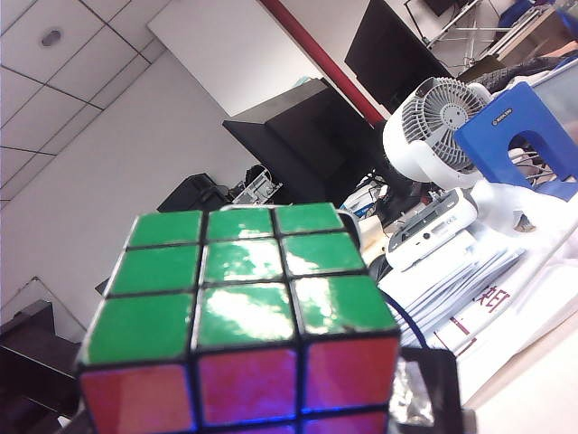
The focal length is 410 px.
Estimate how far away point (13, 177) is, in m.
3.638
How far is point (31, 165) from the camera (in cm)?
367.0
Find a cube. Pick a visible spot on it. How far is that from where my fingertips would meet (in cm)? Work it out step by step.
Where the fingertips would meet: pixel (255, 375), depth ≈ 9.6 cm
Cube: pixel (244, 321), depth ≈ 7.6 cm
Ahead = object depth - fingertip depth = 7.6 - 9.6 = -2.0 cm
Right of the fingertips ≈ 0.0 cm
Down from the fingertips ≈ -1.8 cm
Distance = sqrt(ahead^2 + right^2 + down^2) = sqrt((-2.0)^2 + 0.0^2 + (-1.8)^2) = 2.7 cm
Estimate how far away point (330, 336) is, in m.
0.075
